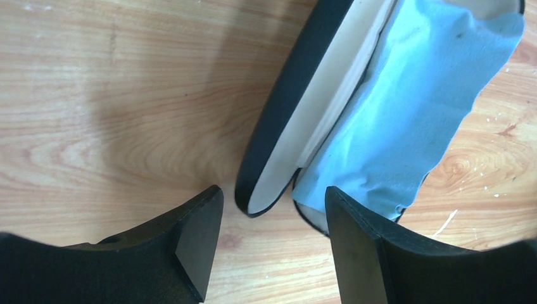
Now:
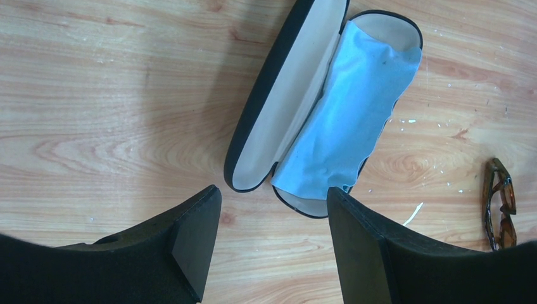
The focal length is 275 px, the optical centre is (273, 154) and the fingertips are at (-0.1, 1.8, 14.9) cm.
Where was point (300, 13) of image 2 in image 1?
out of view
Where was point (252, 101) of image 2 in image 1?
[286, 85]
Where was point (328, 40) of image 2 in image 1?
[381, 1]
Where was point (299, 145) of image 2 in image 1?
[333, 146]
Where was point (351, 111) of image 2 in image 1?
[406, 101]
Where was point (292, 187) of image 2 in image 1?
[318, 201]
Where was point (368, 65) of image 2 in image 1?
[433, 38]
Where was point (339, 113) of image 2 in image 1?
[386, 104]
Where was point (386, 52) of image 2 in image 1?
[463, 21]
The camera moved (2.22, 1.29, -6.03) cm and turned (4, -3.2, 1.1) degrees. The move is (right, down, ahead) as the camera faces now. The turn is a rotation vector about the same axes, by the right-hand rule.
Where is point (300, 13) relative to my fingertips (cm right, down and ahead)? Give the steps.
Match in image 1: out of view, so can't triangulate
Depth ≈ 16.3 cm
Right of the camera = (x - centre x) · depth / focal length = (300 - 273) · 16.3 / 275 = 1.6 cm
Down from the camera = (y - centre y) · depth / focal length = (13 - 154) · 16.3 / 275 = -8.4 cm
From the fingertips = (right, down, depth) - fingertips = (1.6, -8.4, 16.3) - (-0.1, 1.8, 14.9) = (1.7, -10.2, 1.4) cm
Would the fingertips close on that exact spot? no
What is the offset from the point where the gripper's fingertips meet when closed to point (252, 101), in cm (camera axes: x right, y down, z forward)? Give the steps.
Match in image 1: (286, 85)
Lens distortion: small
With the camera's turn undone = (286, 85) rotated by (-4, 3.2, -1.1) degrees = (300, 104)
Disparity in x = 300 - 252 = 48 px
Pixels from centre = 300 - 273 = 27 px
Depth = (focal length · move right - pixels from centre · move ahead) / disparity = (275 · 2.22 - 27 · (-6.03)) / 48 = (610.5 - (-162.81)) / 48 = 773.31 / 48 = 16.1 cm
Right of the camera = (x - centre x) · depth / focal length = (252 - 273) · 16.1 / 275 = -1.2 cm
Down from the camera = (y - centre y) · depth / focal length = (101 - 154) · 16.1 / 275 = -3.1 cm
From the fingertips = (right, down, depth) - fingertips = (-1.2, -3.1, 16.1) - (-0.1, 1.8, 14.9) = (-1.1, -4.9, 1.2) cm
Would the fingertips close on that exact spot? no
